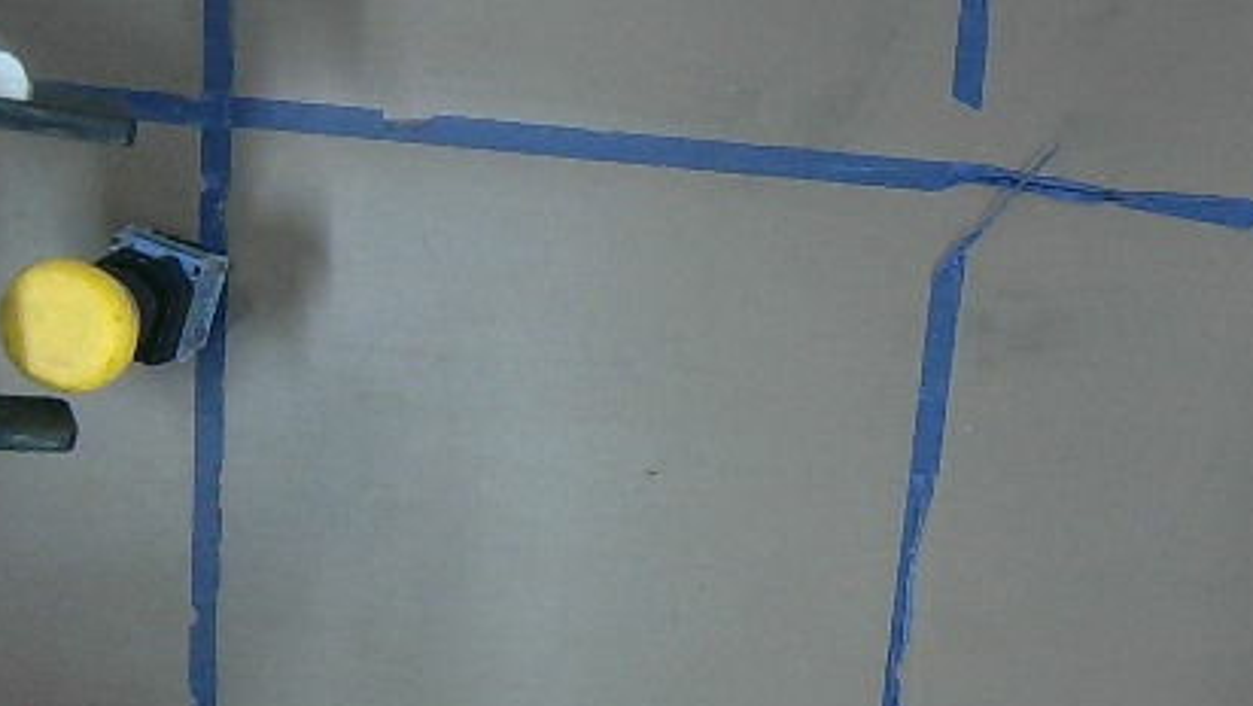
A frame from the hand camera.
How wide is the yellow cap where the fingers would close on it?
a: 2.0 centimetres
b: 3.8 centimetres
b
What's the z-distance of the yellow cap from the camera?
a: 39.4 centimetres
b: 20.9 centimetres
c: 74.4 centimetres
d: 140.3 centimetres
a
